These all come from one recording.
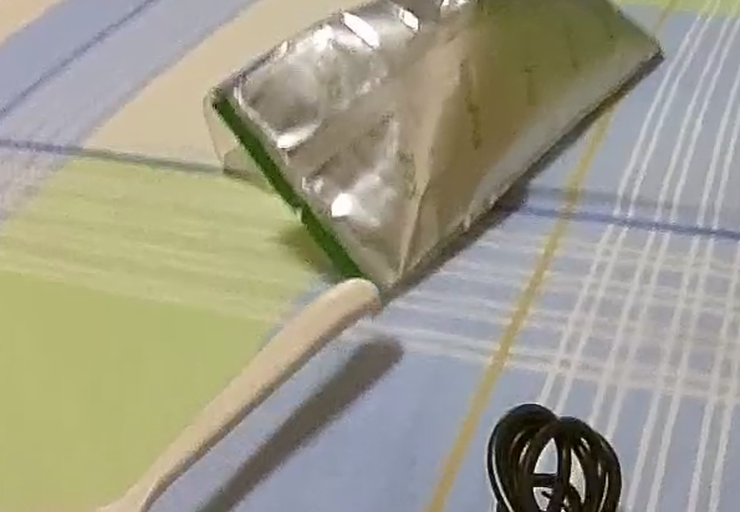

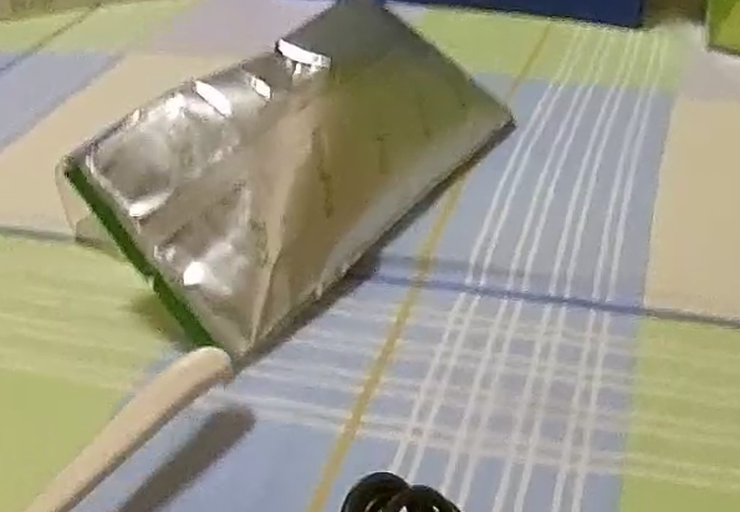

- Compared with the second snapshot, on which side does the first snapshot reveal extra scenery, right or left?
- left
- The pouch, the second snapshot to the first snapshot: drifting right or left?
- right
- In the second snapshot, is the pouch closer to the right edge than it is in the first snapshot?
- no
